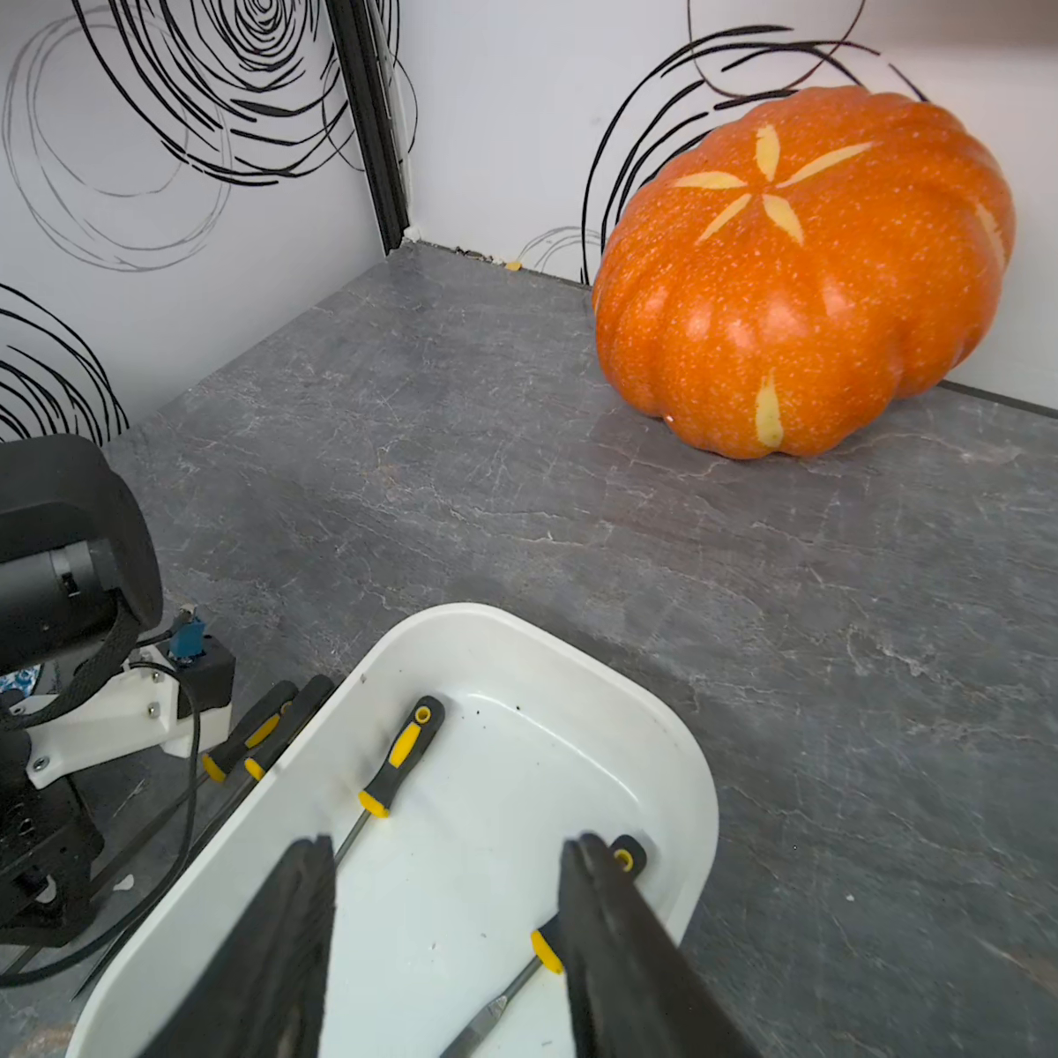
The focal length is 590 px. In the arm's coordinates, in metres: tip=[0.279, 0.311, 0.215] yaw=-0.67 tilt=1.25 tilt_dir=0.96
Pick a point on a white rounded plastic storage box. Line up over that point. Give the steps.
White rounded plastic storage box: pixel (671, 733)
Spot straight below the gripper: (545, 1036)
Gap right in the picture ≈ 0.065 m
Gap up in the picture ≈ 0.082 m
Picture right, in the arm's axes = (cos(yaw), sin(yaw)) = (cos(-0.67), sin(-0.67)) = (0.784, -0.621)
Picture up, in the arm's axes = (-sin(yaw), cos(yaw)) = (0.621, 0.784)
Move = gap right × picture right + gap up × picture up = 0.065 × (0.784, -0.621) + 0.082 × (0.621, 0.784) = (0.102, 0.024) m
Goal = tip + move = (0.279, 0.311) + (0.102, 0.024) = (0.381, 0.335) m
Distance to move = √(0.102² + 0.024²) = 0.105 m
Lined up before the move (within 0.02 m)? 0.105 ≥ 0.02, so no
